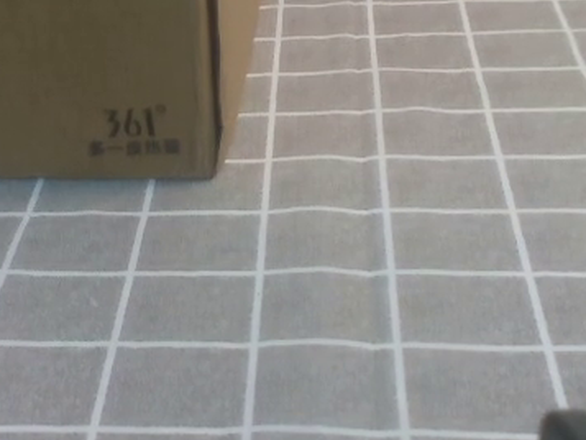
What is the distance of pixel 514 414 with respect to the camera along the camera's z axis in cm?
30.9

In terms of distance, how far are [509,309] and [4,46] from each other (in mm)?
212

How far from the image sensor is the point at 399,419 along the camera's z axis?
1.005ft

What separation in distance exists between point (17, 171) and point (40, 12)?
0.250 feet

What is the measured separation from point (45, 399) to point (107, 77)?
13.6cm

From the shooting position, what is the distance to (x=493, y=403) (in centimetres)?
31.3

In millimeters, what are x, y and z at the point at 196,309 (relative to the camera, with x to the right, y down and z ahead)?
(-34, 32, 348)

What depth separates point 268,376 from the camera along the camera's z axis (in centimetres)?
32.0

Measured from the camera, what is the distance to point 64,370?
32.3cm

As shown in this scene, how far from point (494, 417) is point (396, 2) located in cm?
30.5

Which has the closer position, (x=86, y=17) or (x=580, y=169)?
(x=86, y=17)

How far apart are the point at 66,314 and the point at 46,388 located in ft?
0.12

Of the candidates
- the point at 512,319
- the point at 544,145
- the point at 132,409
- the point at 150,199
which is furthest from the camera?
the point at 544,145

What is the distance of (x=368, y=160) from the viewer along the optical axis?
1.399 ft

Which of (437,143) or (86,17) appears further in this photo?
(437,143)

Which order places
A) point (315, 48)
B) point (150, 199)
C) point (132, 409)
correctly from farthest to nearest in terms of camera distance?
point (315, 48) > point (150, 199) > point (132, 409)

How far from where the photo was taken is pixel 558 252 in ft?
1.23

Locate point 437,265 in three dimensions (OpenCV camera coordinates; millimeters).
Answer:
(53, 17, 369)

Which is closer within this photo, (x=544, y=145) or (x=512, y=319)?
(x=512, y=319)

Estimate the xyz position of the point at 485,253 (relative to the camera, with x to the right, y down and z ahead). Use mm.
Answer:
(71, 13, 375)

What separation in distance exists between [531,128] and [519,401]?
167mm

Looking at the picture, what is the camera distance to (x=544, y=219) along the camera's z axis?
0.39m

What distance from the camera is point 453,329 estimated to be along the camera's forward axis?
34.1 cm
